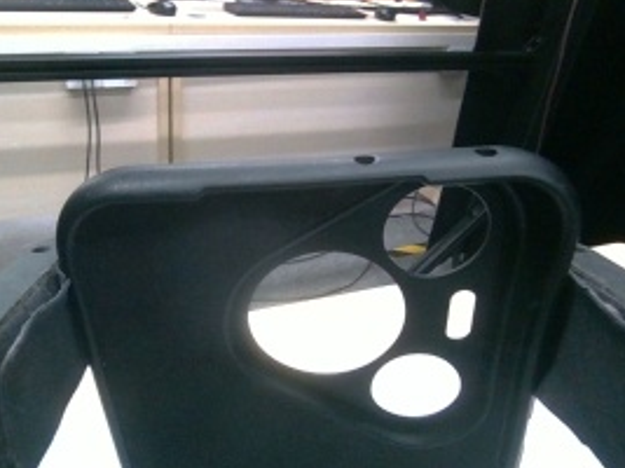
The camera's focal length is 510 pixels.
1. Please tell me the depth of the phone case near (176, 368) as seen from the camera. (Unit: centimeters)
Looks like 8.5 centimeters.
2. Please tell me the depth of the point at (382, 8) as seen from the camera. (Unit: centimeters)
Looks like 183.6 centimeters.
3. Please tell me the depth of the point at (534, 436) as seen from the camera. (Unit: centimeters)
Looks like 36.6 centimeters.
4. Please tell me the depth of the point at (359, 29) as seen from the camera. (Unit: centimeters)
Looks like 148.9 centimeters.
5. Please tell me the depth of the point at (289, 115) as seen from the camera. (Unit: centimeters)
Looks like 157.7 centimeters.
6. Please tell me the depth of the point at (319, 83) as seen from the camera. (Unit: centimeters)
Looks like 157.4 centimeters.
